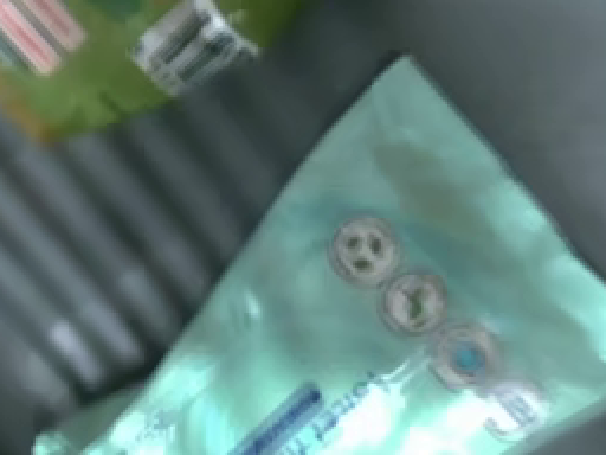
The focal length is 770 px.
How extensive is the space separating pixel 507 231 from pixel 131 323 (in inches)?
3.65

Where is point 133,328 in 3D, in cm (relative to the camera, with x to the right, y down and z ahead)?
(-4.1, 2.5, 19.1)

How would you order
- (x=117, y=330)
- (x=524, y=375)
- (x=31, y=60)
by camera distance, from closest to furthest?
1. (x=31, y=60)
2. (x=524, y=375)
3. (x=117, y=330)

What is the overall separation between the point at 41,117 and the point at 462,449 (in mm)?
106

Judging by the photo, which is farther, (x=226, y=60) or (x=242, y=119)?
(x=242, y=119)

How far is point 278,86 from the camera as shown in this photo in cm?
16.9

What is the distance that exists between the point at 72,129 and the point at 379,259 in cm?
6.3

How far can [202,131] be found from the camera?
0.175 metres

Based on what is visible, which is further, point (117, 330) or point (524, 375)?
point (117, 330)

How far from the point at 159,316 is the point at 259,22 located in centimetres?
8.0

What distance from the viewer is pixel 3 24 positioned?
13.7cm

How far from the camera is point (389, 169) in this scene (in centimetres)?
16.2

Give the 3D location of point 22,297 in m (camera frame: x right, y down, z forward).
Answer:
(-0.068, 0.017, 0.193)

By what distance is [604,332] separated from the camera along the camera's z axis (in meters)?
0.161

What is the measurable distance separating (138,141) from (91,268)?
34 mm

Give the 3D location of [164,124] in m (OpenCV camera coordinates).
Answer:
(-0.030, -0.022, 0.176)

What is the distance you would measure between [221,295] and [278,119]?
0.040 meters

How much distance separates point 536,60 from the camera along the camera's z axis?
15.9cm

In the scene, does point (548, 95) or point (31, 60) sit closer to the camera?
point (31, 60)

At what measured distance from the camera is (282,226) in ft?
0.540

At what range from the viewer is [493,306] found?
6.22 inches

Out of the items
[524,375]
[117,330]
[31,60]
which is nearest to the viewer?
[31,60]

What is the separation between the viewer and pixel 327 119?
0.169 m
